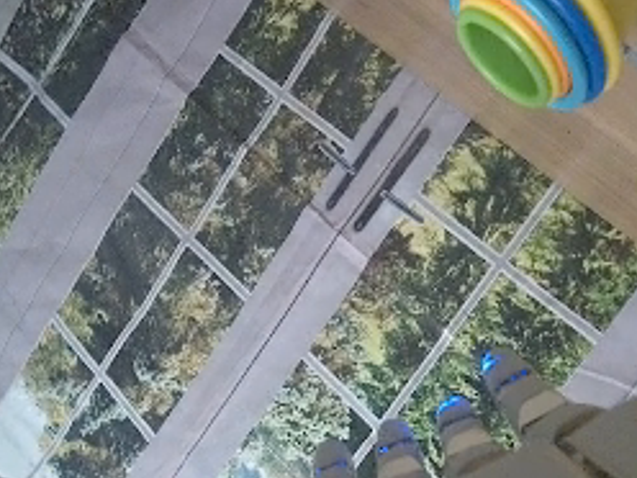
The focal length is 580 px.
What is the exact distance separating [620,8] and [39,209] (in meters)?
0.799

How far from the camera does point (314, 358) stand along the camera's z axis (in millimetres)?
610

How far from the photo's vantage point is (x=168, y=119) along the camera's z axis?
2.575 feet

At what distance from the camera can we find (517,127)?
519mm

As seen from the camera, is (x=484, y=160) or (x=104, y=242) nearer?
(x=484, y=160)

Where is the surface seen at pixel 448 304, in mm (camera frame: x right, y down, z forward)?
(132, 61, 564)

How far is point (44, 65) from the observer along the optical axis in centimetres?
91.0

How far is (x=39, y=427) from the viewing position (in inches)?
29.70

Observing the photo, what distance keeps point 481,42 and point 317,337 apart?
1.333ft

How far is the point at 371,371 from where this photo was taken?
0.579m

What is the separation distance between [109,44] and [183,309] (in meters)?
0.372

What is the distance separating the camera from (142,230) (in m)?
0.759

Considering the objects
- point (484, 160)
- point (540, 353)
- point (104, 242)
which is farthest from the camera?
point (104, 242)

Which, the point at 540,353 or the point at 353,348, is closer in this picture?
the point at 540,353

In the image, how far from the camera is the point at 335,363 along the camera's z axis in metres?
0.599

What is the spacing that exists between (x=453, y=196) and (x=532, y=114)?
0.138 metres

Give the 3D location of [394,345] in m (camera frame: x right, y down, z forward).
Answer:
(0.079, 0.101, 0.576)

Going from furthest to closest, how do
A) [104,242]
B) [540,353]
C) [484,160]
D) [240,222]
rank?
[104,242] > [240,222] > [484,160] > [540,353]

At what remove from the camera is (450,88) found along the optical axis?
58.4cm

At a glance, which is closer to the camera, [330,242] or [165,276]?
[330,242]

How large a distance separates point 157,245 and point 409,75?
1.161 ft

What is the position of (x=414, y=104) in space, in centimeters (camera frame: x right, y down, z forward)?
(10.6, -12.8, 63.6)

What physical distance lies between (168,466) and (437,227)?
39.3 centimetres
